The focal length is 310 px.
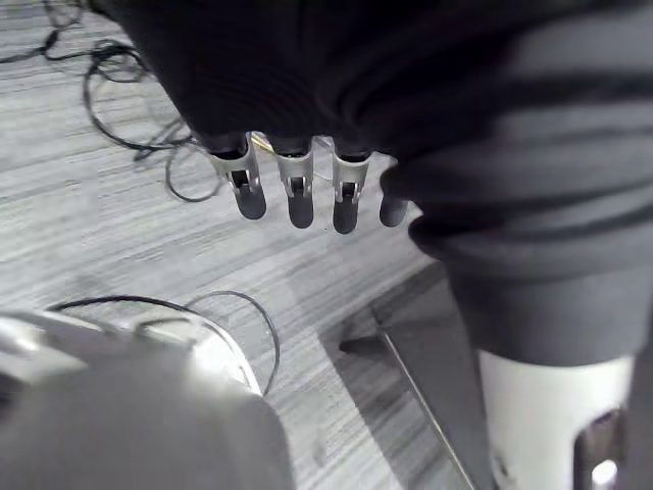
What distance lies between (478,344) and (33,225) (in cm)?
70.5

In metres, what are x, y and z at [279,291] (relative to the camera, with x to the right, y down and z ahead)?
(-0.116, 0.074, 0.646)

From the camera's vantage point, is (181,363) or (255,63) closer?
(255,63)

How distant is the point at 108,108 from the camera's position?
2.003ft

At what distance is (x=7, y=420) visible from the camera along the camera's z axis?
156mm

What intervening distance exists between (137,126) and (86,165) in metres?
0.124

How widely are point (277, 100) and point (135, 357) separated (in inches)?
7.57

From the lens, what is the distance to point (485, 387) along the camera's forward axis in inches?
2.71

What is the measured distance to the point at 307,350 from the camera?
0.637 m

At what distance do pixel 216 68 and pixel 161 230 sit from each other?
1.988 feet

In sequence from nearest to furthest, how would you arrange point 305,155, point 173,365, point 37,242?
point 305,155, point 173,365, point 37,242

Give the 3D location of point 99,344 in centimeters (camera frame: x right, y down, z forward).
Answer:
(-15.2, 5.7, 20.2)

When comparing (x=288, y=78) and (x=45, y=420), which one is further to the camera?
(x=45, y=420)

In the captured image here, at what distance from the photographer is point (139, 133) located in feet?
2.036

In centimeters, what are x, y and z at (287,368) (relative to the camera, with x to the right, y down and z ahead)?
(-9.4, 22.1, 61.5)

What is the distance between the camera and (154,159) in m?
0.619

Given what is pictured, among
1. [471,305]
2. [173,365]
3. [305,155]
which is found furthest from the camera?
[173,365]

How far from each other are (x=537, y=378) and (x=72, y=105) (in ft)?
2.668

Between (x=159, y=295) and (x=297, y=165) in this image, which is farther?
(x=159, y=295)

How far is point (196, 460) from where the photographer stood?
6.36 inches

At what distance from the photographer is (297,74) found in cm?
6.5

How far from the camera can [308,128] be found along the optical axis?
0.086 metres
